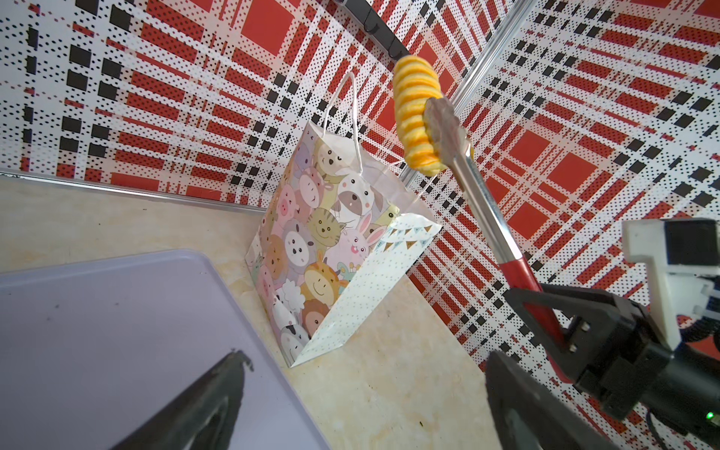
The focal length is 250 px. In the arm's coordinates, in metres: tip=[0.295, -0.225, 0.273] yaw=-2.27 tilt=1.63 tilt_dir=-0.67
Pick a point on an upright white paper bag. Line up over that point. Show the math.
Upright white paper bag: at (342, 249)
Spot straight below the gripper: below the image
Gap right in the image ≈ 0.015 m
Gap up in the image ≈ 0.209 m
Image right, in the arm's axes = (cos(yaw), sin(yaw)) = (cos(-2.27), sin(-2.27)) = (-0.644, -0.765)
Image up, in the arm's axes = (-sin(yaw), cos(yaw)) = (0.765, -0.644)
Move = gap right * image right + gap up * image up = 0.015 * (-0.644, -0.765) + 0.209 * (0.765, -0.644) = (0.150, -0.146) m
New position = tip + move = (0.295, -0.225) + (0.150, -0.146) = (0.445, -0.371) m
Length of the move = sqrt(0.150^2 + (-0.146)^2) = 0.209 m
Lined up already (within 0.02 m)? 0.209 >= 0.02, so no
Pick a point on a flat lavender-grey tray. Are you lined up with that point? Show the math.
Flat lavender-grey tray: at (117, 311)
Spot straight below the gripper: below the image
Gap right in the image ≈ -0.181 m
Gap up in the image ≈ 0.170 m
Image right, in the arm's axes = (cos(yaw), sin(yaw)) = (cos(-2.27), sin(-2.27)) = (-0.644, -0.765)
Image up, in the arm's axes = (-sin(yaw), cos(yaw)) = (0.765, -0.644)
Move = gap right * image right + gap up * image up = -0.181 * (-0.644, -0.765) + 0.170 * (0.765, -0.644) = (0.247, 0.029) m
New position = tip + move = (0.295, -0.225) + (0.247, 0.029) = (0.542, -0.196) m
Length of the move = sqrt(0.247^2 + 0.029^2) = 0.249 m
Lined up (within 0.02 m)? 0.249 >= 0.02, so no
